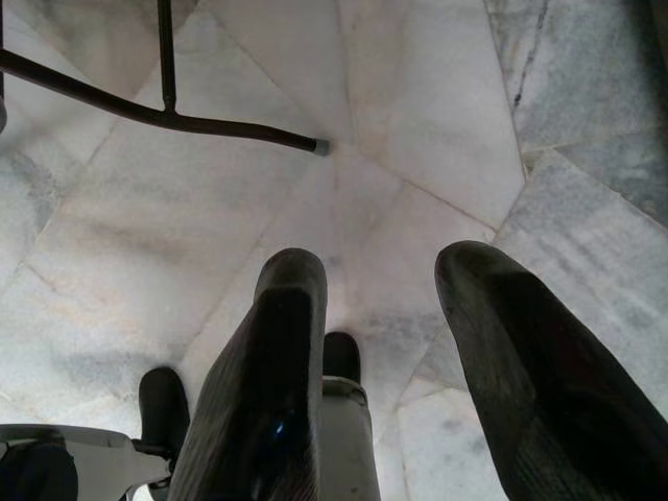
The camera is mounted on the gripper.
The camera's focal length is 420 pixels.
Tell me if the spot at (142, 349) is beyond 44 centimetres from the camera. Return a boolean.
True
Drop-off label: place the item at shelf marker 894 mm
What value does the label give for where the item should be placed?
The label says the item should go at 894 mm.
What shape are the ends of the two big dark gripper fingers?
Rounded, like blunt fingertips
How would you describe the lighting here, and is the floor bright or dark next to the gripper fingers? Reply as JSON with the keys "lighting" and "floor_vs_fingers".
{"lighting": "dim and uneven", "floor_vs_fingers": "brighter"}
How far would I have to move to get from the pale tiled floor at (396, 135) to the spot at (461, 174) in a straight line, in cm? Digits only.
12.3
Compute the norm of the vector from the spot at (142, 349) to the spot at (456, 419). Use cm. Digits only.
49.4
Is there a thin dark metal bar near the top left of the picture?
Yes, there is
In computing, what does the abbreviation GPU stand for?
Graphics processing unit
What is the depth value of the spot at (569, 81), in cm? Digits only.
69.1
